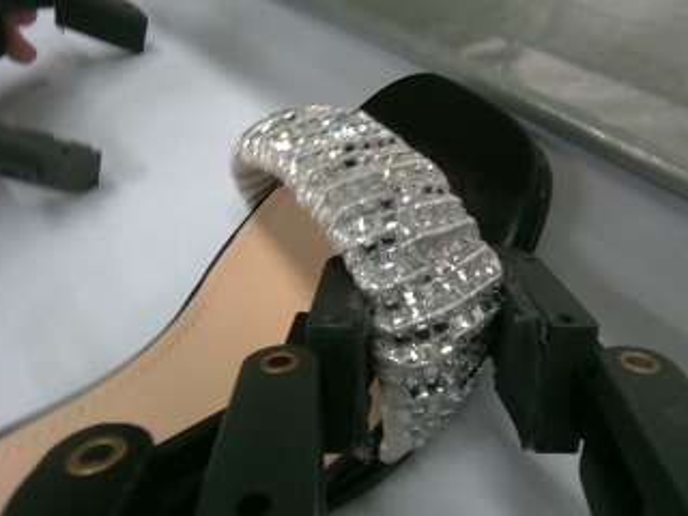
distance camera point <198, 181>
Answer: approx. 19.1 cm
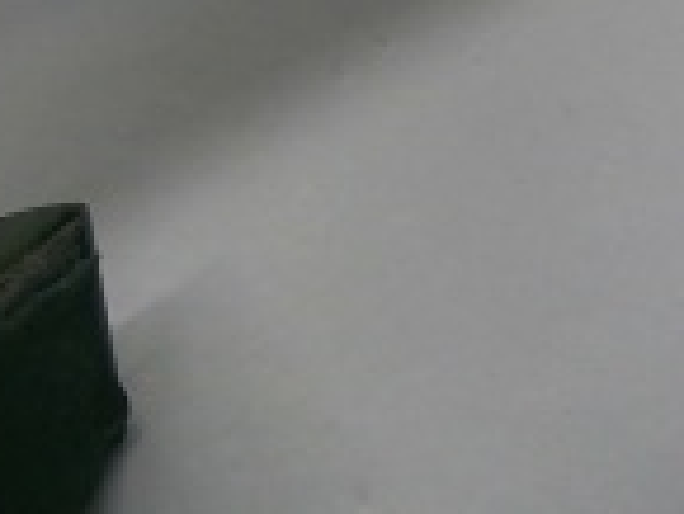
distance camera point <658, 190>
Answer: approx. 10.3 cm
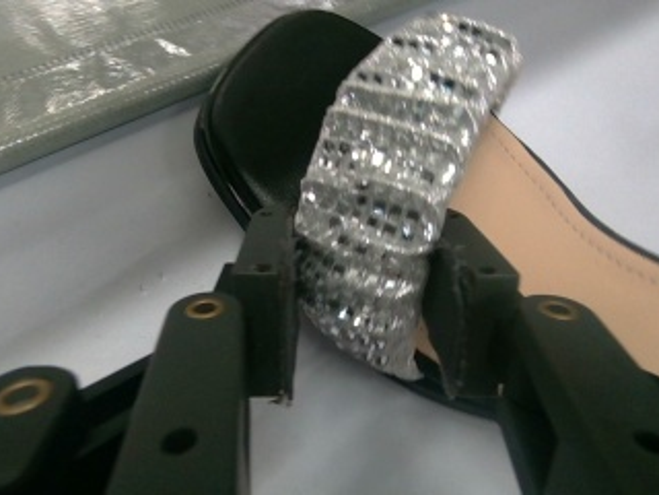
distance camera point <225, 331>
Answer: approx. 6.7 cm
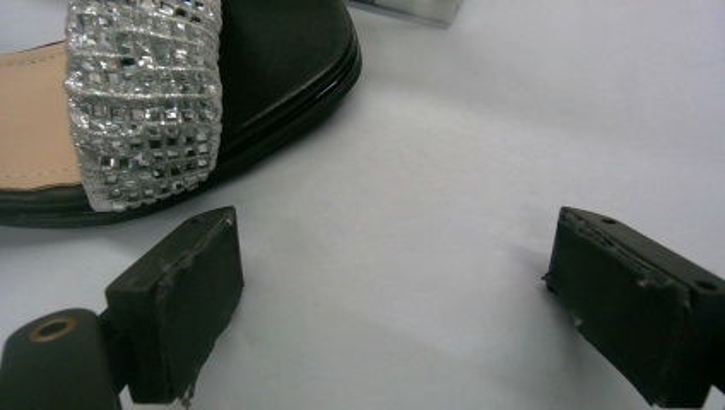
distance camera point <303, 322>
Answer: approx. 10.1 cm
